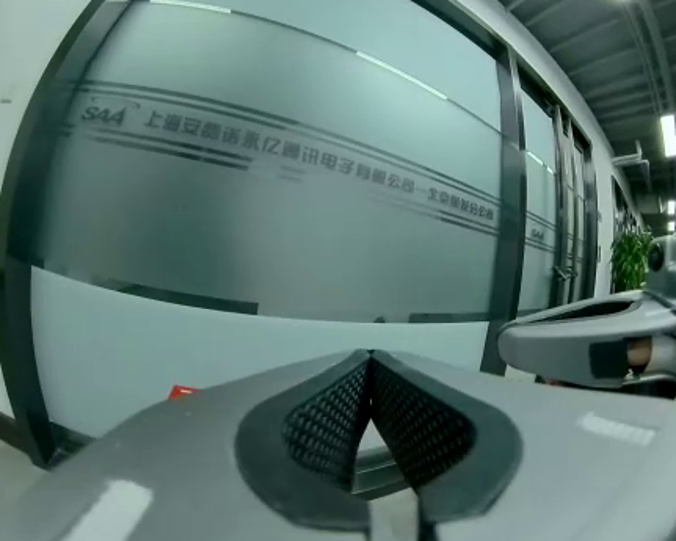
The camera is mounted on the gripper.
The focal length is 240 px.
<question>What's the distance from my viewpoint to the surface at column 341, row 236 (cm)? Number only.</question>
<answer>80.2</answer>
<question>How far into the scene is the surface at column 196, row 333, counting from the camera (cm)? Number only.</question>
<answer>70.4</answer>
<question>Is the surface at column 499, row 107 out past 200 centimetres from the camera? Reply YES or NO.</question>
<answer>NO</answer>
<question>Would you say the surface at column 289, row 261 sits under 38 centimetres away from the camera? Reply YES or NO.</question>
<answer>NO</answer>
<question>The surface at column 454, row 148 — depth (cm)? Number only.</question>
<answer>90.9</answer>
